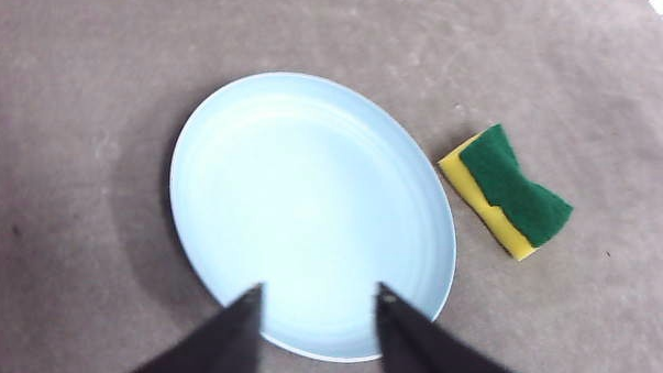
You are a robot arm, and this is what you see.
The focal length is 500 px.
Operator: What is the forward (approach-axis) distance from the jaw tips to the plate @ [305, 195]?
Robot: I'd say 20.5 cm.
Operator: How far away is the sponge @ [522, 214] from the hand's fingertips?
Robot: About 31.4 cm straight-line.
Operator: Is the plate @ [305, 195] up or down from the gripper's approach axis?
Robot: For pointing at the plate @ [305, 195], the required vertical shift in the tool frame is down.
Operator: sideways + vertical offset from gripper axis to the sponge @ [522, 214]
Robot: It's 16.2 cm to the right and 8.0 cm down in the gripper's frame.
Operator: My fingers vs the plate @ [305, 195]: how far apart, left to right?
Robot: Best guess: 1.0 cm to the left.
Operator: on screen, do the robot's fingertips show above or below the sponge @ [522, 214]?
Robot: The robot's fingertips appear below the sponge @ [522, 214] in the camera image.
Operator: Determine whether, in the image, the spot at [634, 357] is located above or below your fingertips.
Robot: In the image, the spot at [634, 357] is below the fingertips.
